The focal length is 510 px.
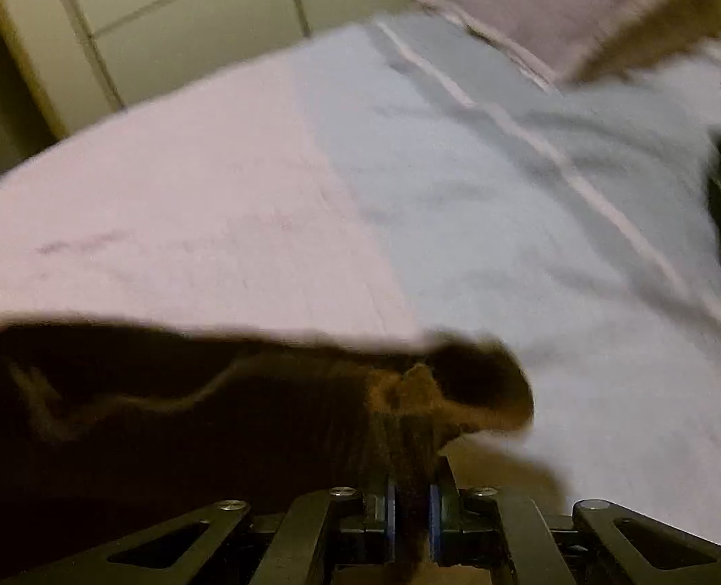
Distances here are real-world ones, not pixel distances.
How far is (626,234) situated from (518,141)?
0.26 metres

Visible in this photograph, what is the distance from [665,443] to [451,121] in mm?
635

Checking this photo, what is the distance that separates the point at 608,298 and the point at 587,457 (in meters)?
0.18

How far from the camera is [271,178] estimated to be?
830mm

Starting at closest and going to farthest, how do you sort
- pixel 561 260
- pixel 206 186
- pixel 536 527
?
pixel 536 527, pixel 561 260, pixel 206 186

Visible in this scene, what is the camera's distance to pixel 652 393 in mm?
386

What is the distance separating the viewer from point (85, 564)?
2.43 inches

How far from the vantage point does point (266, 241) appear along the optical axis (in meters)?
0.71

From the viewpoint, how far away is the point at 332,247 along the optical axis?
658mm

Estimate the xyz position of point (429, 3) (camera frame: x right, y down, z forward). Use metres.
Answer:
(0.150, -0.724, 1.113)

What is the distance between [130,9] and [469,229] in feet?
5.67

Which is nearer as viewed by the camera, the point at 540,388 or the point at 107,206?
the point at 540,388

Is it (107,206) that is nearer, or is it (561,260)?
(561,260)

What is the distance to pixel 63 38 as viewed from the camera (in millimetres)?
1531

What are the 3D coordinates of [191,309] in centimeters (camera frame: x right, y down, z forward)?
(-22.3, 1.8, 64.5)

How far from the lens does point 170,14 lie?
1.64 meters

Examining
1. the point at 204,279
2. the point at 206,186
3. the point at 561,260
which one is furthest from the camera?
the point at 206,186

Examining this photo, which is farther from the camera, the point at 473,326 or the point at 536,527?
the point at 473,326

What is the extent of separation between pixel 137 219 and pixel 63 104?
1.31 m

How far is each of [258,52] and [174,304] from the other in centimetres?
154.8

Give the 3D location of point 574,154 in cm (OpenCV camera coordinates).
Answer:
(30.5, -20.7, 67.6)

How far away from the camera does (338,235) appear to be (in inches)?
26.51

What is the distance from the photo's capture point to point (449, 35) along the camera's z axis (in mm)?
1061
